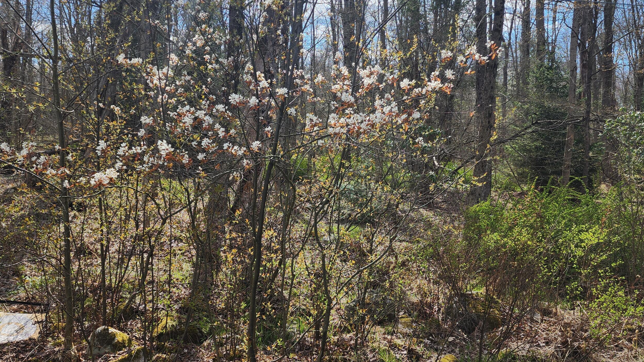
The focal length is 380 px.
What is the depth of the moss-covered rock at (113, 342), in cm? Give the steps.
Endpoints: (90, 341), (130, 341)
Real size ≈ 35.2 cm
Size in pixels = 130 − 90 = 40 px
Distance from the camera = focal length × real size / size in pixels = 380 × 35.2 / 40 = 334.4 cm
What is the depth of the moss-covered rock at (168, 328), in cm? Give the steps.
Endpoints: (153, 330), (181, 330)
Real size ≈ 26.7 cm
Size in pixels = 181 − 153 = 28 px
Distance from the camera = focal length × real size / size in pixels = 380 × 26.7 / 28 = 362.4 cm
